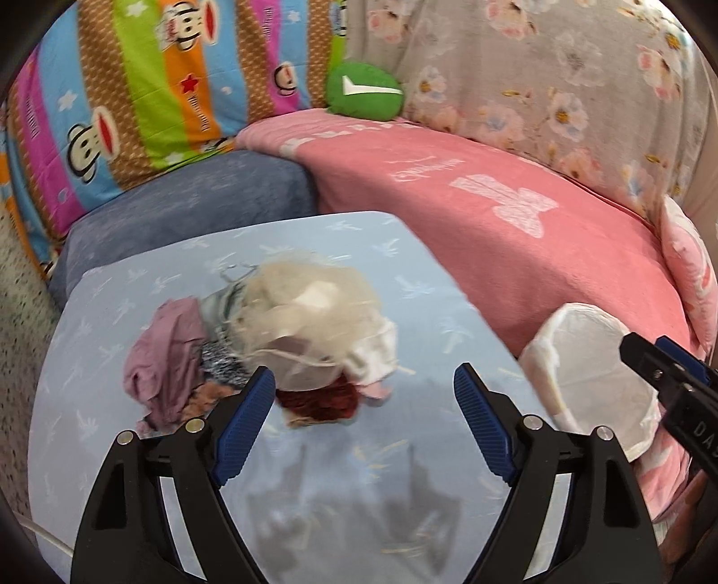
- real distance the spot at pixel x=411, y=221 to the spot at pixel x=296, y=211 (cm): 36.8
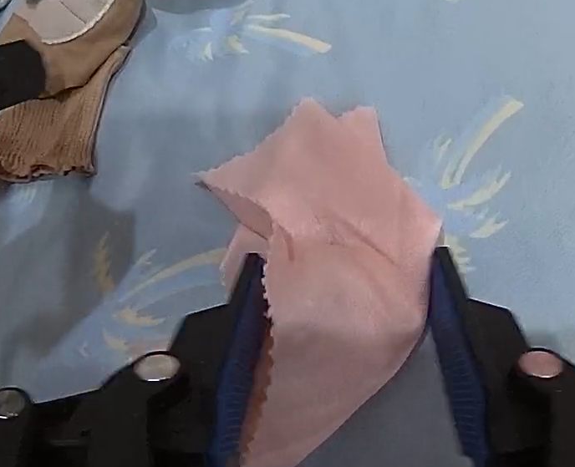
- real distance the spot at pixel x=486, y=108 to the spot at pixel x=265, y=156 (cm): 6.4
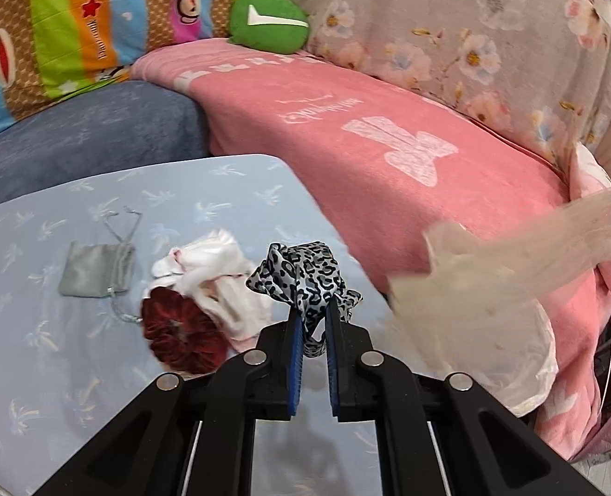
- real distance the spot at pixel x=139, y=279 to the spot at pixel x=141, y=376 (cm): 11.0
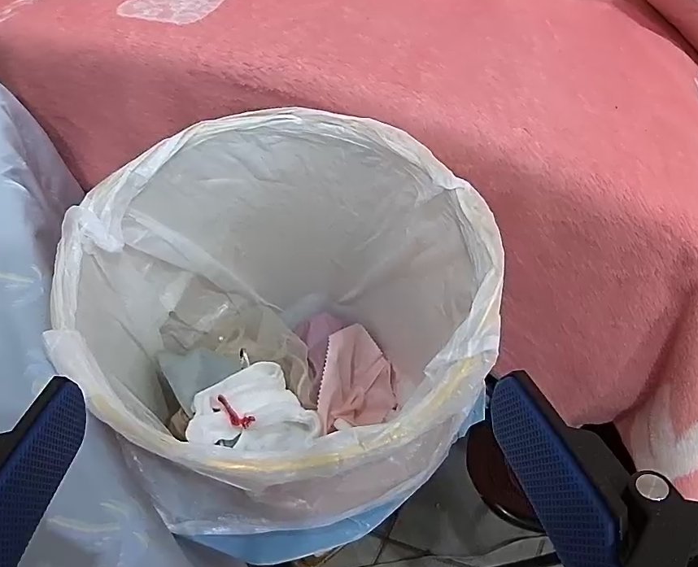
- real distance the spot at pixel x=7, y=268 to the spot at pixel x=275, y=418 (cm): 20.8
